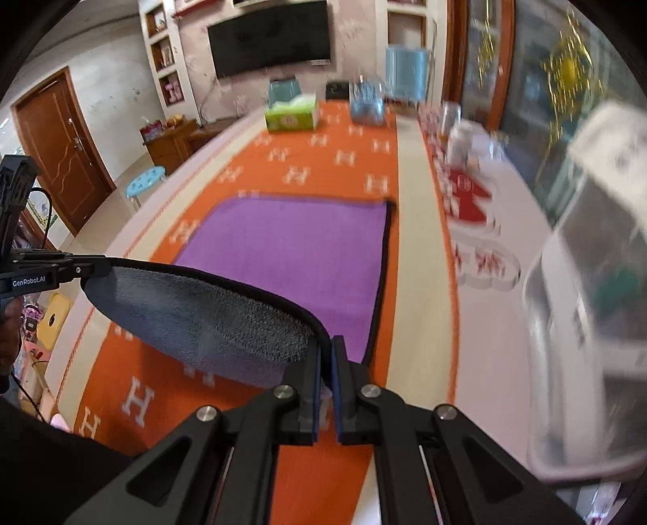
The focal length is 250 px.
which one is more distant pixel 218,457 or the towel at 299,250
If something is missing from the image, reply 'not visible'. the towel at 299,250
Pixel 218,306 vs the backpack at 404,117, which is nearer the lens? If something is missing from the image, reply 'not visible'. not visible
